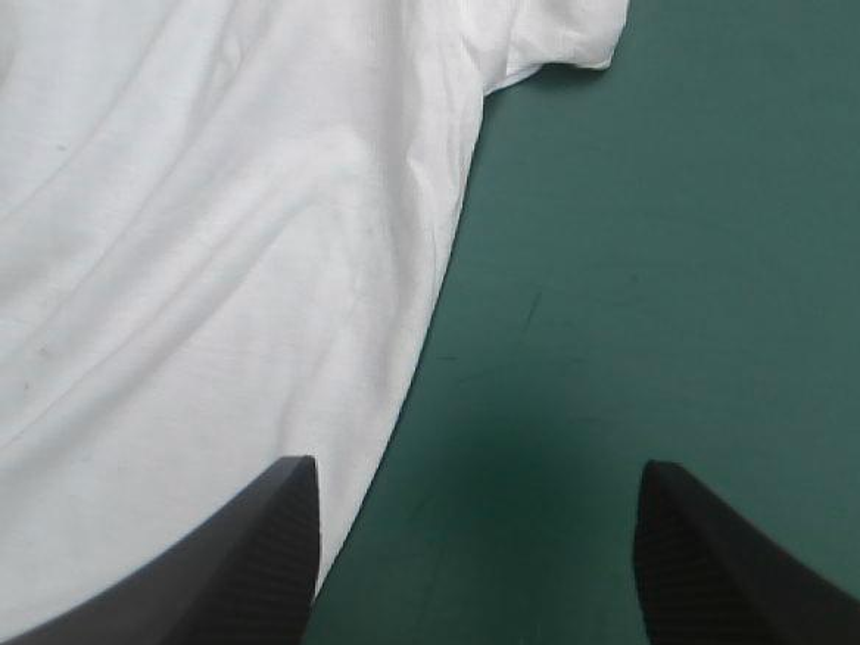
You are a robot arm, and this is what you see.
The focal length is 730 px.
To face the T-shirt seen at (233, 175) head-on, the hand should translate 0.087 m to the left and 0.028 m up.
To face the sleeve seen at (511, 36) head-on, the hand should translate 0.013 m to the right and 0.076 m up.
For the fingertips to be even with the T-shirt seen at (233, 175), the arm must advance 0.162 m.
The fingertips would come level with the sleeve seen at (511, 36) after a forward move of 0.167 m.
